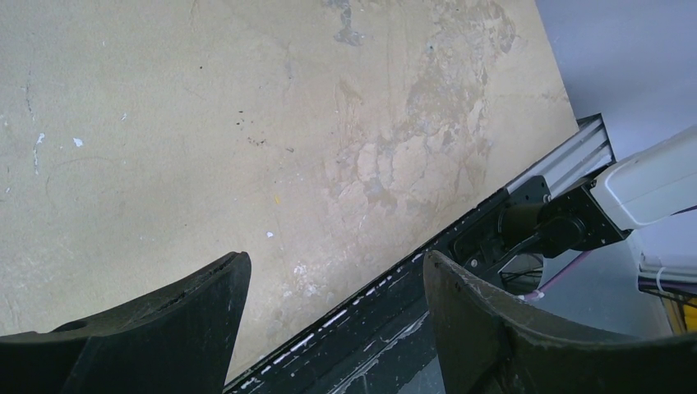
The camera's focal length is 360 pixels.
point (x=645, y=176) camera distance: 11.6 in
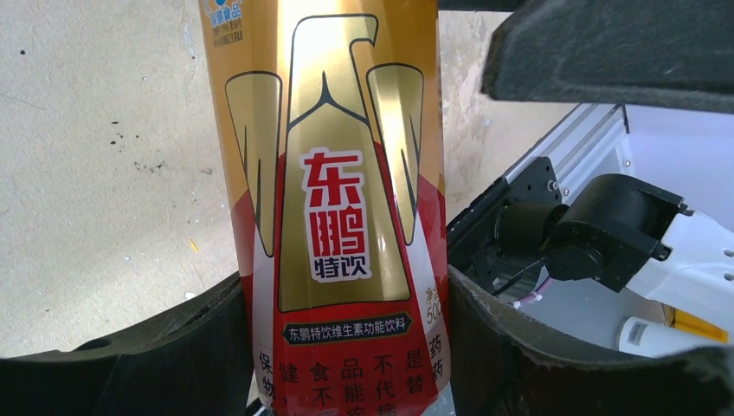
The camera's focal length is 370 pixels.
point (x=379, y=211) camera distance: 3.7 in
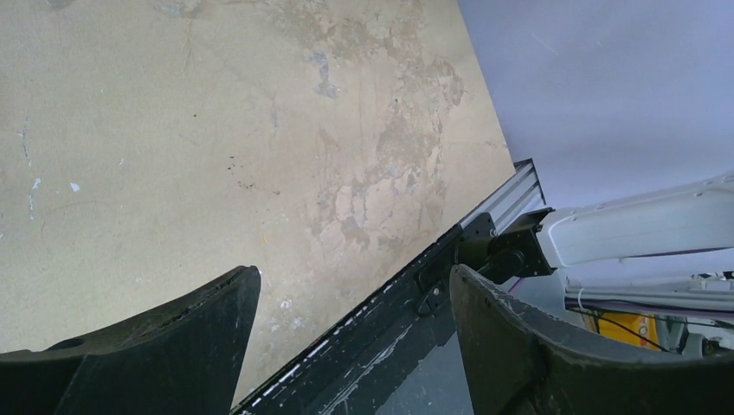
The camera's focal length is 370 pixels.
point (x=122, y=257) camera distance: 11.8 in
